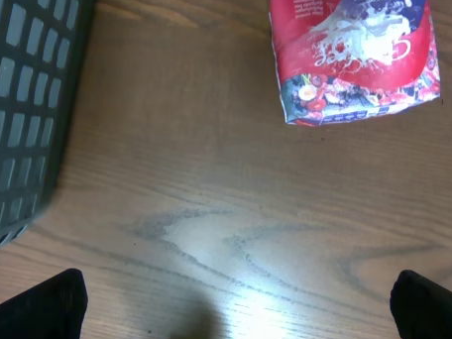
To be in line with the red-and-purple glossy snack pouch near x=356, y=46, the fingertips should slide 99 mm right.
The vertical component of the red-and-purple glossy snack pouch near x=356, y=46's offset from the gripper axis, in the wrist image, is 52 mm up.
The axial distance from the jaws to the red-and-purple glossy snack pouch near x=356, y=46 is 212 mm.
